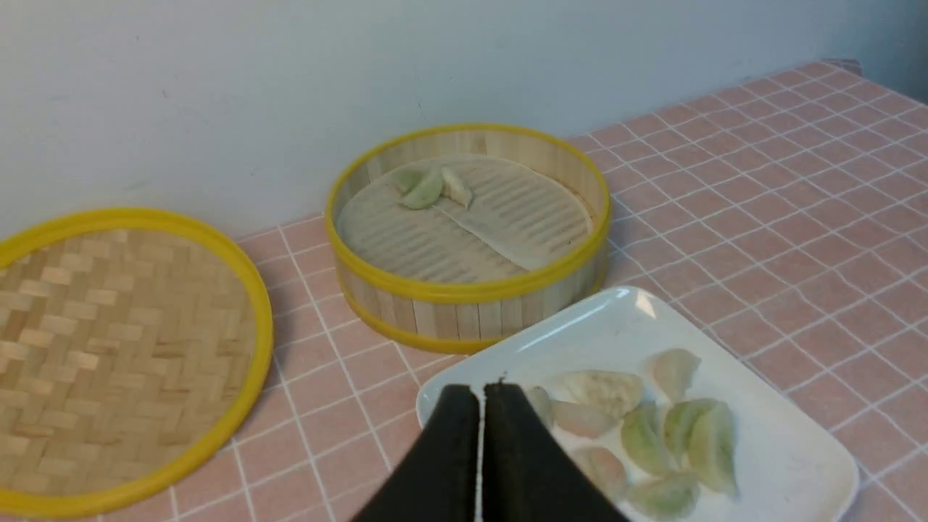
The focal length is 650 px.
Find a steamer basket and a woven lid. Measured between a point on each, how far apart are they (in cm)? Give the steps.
Steamer basket: pixel (449, 312), depth: about 51.9 cm
Woven lid: pixel (127, 314), depth: about 55.2 cm
Difference in the image plane: about 27.1 cm
Depth difference = 55.2 - 51.9 = 3.3 cm
Total distance = sqrt(difference in the image plane^2 + depth difference^2) = sqrt(27.1^2 + 3.3^2) = 27.3 cm
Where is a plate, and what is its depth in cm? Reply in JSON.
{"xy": [620, 327], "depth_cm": 54.7}
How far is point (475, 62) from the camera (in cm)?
68.3
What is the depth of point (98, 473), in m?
0.467
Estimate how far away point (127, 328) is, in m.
0.546
